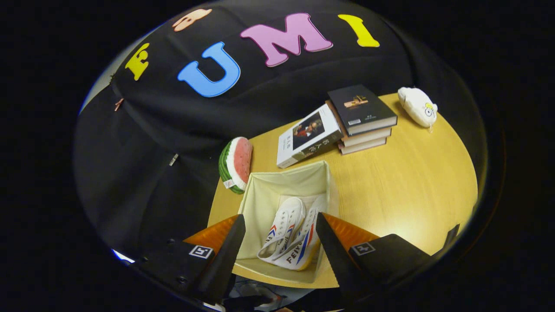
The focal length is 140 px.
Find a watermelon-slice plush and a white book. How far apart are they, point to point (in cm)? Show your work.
Watermelon-slice plush: at (236, 164), depth ~ 55.3 cm
White book: at (308, 140), depth ~ 45.1 cm
Difference in the image plane ~ 28.6 cm
Depth difference = 55.3 - 45.1 = 10.2 cm
Straight-line distance = sqrt(difference in the image plane**2 + depth difference**2) = sqrt(28.6**2 + 10.2**2) = 30.4 cm
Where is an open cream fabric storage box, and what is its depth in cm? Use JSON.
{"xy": [282, 181], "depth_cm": 35.7}
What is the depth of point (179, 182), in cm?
81.5
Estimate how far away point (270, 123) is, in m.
0.80
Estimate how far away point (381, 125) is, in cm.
32.6
